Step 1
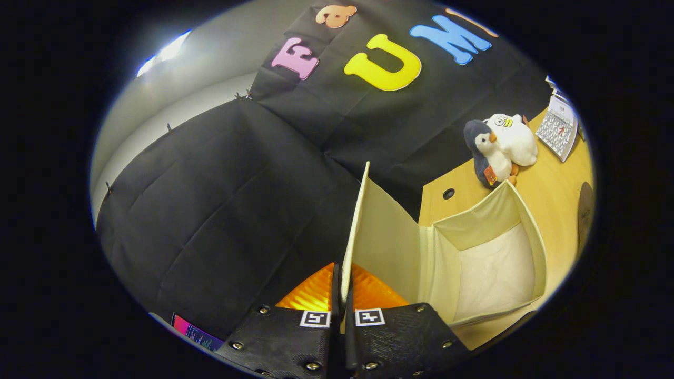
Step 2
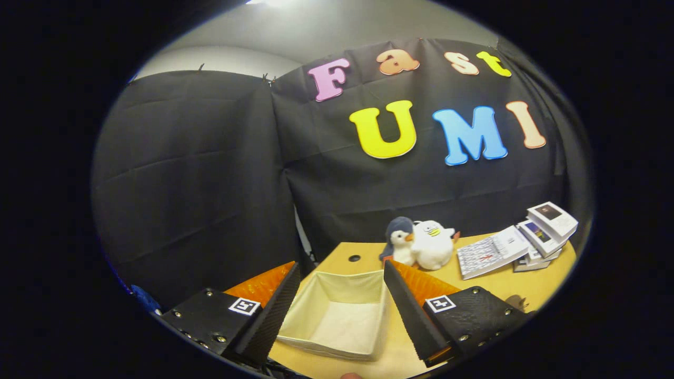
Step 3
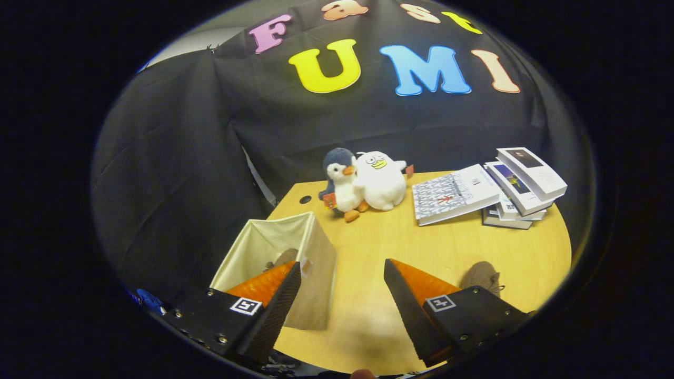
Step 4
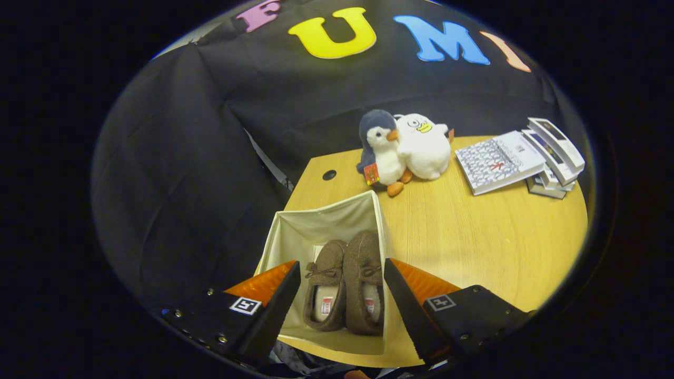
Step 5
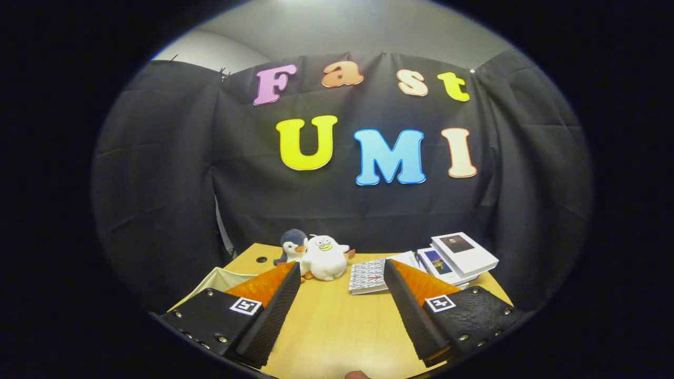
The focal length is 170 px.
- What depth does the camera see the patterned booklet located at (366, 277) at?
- 0.527 metres
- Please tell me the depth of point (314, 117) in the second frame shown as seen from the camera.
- 0.922 metres
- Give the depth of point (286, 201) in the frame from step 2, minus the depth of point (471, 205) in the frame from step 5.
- 0.276 metres
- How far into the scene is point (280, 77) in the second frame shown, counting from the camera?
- 0.915 metres
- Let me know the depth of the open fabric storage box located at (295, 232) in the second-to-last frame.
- 0.336 metres
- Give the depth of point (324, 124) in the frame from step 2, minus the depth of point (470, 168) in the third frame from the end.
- 0.474 metres
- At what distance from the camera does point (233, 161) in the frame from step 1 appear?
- 0.695 metres
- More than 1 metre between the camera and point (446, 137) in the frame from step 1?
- No
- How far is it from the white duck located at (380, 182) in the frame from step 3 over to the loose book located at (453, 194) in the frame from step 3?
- 0.214 metres
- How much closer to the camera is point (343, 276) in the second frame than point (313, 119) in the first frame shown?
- 0.486 metres
